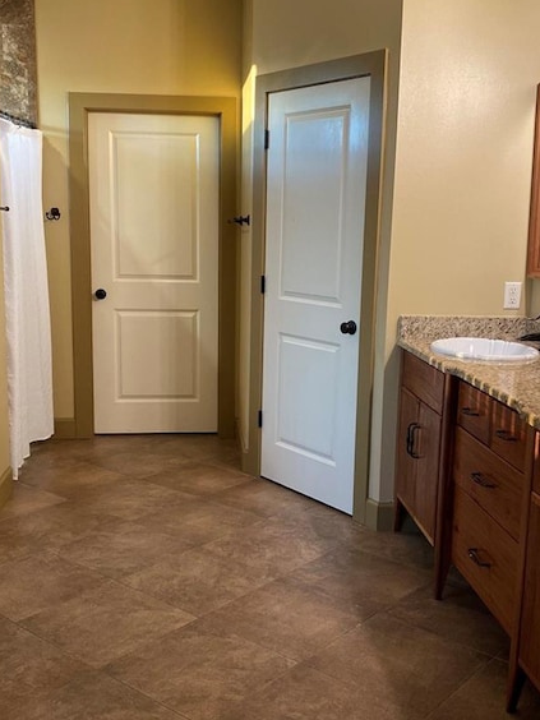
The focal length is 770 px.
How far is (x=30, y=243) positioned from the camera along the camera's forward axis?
4218mm

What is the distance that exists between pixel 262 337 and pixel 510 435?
1868 mm

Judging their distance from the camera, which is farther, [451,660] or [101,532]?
[101,532]

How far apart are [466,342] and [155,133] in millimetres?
2480

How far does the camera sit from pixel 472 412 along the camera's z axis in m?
2.46

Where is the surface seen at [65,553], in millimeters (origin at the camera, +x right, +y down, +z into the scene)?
(-825, 781, 3092)

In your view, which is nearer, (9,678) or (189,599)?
(9,678)

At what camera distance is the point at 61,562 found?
301cm

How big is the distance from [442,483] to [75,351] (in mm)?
2736

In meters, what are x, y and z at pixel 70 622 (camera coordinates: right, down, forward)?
(-0.66, 0.87, 2.55)

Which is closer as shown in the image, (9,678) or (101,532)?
(9,678)

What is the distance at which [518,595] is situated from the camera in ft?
6.78

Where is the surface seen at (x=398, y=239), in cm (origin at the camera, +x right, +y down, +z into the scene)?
(54, -50, 322)

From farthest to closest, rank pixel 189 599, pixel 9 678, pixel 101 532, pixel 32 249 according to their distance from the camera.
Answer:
pixel 32 249 → pixel 101 532 → pixel 189 599 → pixel 9 678

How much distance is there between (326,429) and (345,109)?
143cm

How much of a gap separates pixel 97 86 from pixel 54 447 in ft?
7.01

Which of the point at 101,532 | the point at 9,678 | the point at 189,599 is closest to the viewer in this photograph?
the point at 9,678

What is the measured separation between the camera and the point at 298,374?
3.71m

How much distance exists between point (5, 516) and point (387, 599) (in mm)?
1773

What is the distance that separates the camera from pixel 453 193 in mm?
3214

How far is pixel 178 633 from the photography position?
97.9 inches

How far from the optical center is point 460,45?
3.11 metres

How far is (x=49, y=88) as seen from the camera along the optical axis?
4.44 meters
